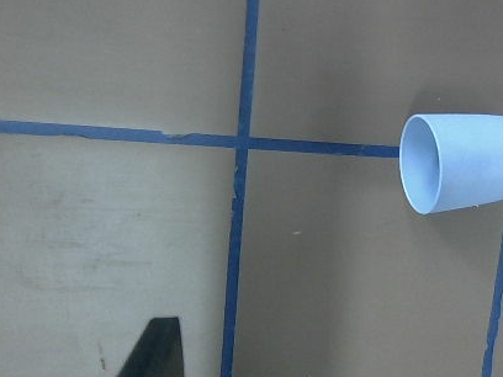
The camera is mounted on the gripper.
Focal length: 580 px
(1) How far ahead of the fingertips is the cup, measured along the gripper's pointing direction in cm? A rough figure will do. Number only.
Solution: 26
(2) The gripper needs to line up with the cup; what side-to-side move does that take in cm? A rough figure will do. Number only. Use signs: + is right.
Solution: 9
